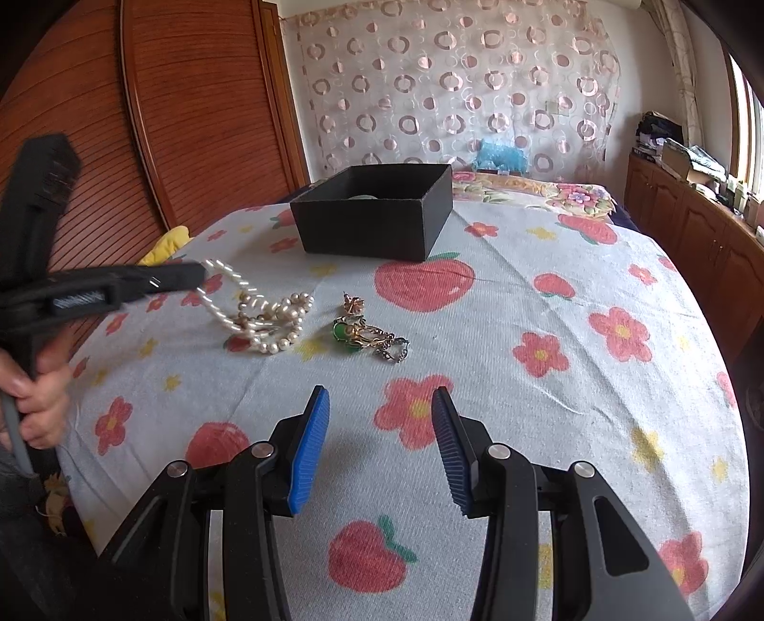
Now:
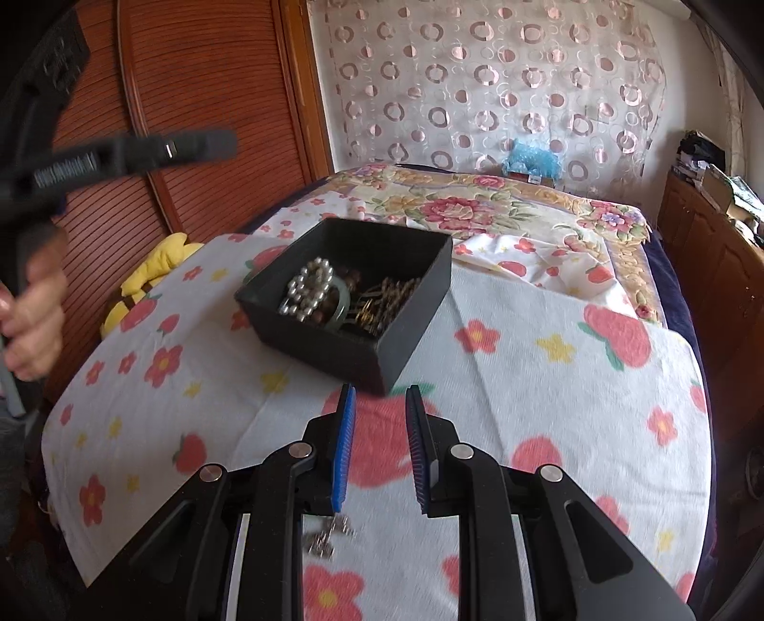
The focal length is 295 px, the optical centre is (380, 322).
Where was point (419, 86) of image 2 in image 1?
[389, 97]
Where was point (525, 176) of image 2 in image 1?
[494, 171]
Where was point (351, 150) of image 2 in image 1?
[327, 163]
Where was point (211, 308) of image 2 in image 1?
[246, 247]
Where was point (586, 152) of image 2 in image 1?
[550, 145]
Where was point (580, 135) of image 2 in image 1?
[543, 129]
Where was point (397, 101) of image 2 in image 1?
[369, 113]
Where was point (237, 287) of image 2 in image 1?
[267, 232]
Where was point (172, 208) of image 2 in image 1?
[170, 210]
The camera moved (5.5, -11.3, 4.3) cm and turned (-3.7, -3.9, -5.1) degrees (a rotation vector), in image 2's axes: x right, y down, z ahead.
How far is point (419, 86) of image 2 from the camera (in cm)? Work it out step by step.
Match in image 1: (389, 97)
Lens distortion: too large to triangulate
Depth by eye ≈ 145.4 cm
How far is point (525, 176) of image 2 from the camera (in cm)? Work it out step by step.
Match in image 1: (494, 171)
Lens distortion: too large to triangulate
Depth by eye ≈ 144.3 cm
